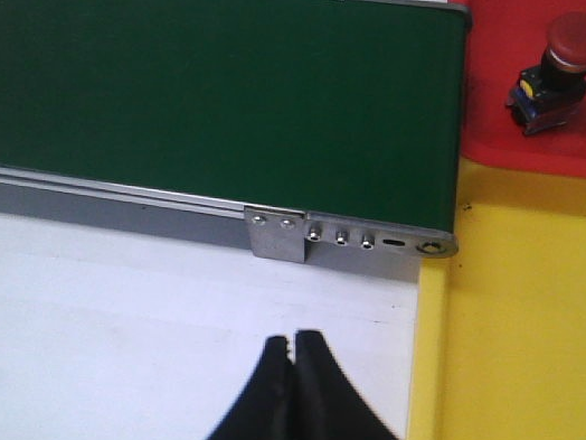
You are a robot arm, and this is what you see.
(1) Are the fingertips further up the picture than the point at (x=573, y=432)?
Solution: Yes.
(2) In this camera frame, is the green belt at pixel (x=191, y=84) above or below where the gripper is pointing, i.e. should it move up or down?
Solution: Camera frame says up.
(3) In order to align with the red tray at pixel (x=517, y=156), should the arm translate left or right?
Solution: Easy: right.
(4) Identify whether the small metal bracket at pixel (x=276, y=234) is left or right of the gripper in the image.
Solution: Looks like left.
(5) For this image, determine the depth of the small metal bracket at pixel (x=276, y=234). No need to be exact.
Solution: Its depth is about 31 centimetres.
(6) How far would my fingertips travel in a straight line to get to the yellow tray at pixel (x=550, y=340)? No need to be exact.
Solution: It measures 26 centimetres.
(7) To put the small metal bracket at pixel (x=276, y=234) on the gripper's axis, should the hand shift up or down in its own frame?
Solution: The gripper should go down.
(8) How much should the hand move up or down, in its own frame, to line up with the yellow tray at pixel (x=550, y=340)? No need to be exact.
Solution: Move 10 centimetres down.
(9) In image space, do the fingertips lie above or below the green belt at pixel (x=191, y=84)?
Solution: In the picture, the fingertips are below the green belt at pixel (x=191, y=84).
